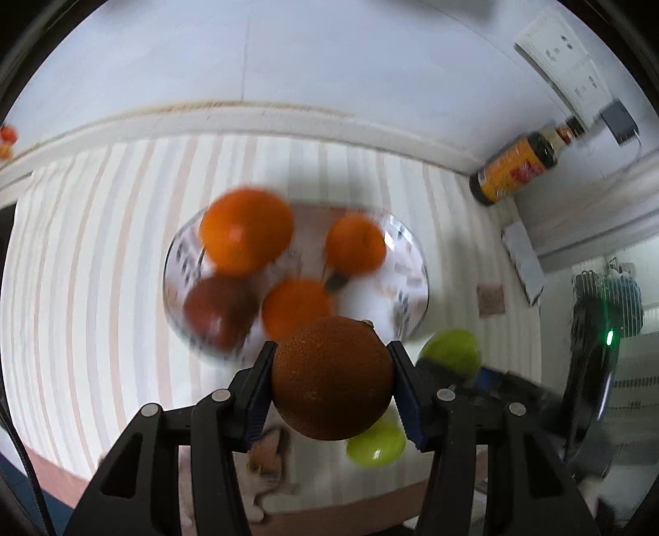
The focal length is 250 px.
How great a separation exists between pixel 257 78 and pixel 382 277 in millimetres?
273

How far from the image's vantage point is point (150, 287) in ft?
0.701

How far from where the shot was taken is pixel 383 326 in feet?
0.870

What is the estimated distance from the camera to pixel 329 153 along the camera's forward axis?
1.008 ft

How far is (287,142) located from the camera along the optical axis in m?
0.293

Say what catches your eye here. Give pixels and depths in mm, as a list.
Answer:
- plate [405, 264]: 284 mm

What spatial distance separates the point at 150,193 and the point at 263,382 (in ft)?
0.906

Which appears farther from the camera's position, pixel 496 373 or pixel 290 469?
pixel 290 469

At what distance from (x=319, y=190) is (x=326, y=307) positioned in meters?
0.153

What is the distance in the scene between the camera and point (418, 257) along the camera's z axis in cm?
27.8

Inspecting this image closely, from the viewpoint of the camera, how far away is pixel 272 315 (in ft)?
0.645

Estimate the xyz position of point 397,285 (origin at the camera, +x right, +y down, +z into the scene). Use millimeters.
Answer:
(75, 6, 282)

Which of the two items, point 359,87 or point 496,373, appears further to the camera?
point 359,87

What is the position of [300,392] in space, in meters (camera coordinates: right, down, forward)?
(-0.011, 0.040, 0.083)

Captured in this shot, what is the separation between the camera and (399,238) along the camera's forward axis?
0.923 feet

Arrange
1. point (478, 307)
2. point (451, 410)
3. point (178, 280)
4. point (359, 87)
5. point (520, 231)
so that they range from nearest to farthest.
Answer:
point (451, 410), point (178, 280), point (359, 87), point (478, 307), point (520, 231)

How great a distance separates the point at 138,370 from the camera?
0.629 ft

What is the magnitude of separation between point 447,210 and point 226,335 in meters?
0.344
